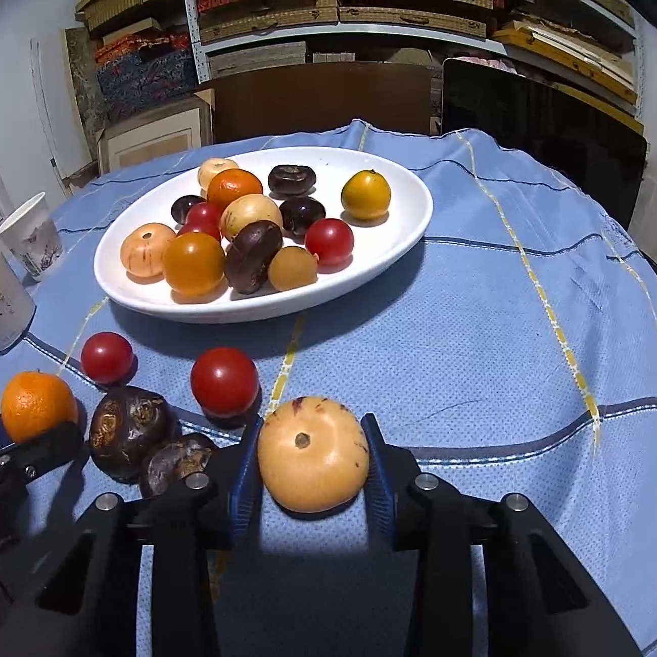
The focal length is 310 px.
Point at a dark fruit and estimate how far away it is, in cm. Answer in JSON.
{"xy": [250, 254], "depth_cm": 14.9}
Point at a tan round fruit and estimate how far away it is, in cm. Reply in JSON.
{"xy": [312, 443], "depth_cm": 9.5}
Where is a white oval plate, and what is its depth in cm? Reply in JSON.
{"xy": [405, 185], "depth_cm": 21.5}
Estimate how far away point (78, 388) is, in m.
0.150
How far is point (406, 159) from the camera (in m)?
0.333
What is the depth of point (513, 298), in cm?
17.0
